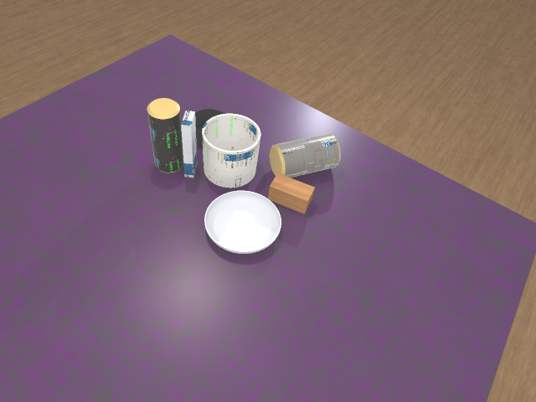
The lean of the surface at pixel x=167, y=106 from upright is 90 deg.
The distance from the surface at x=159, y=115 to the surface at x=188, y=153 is 9 cm.
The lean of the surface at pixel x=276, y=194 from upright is 0 deg.
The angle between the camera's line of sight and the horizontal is 50 deg.
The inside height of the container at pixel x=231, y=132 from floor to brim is 9 cm.
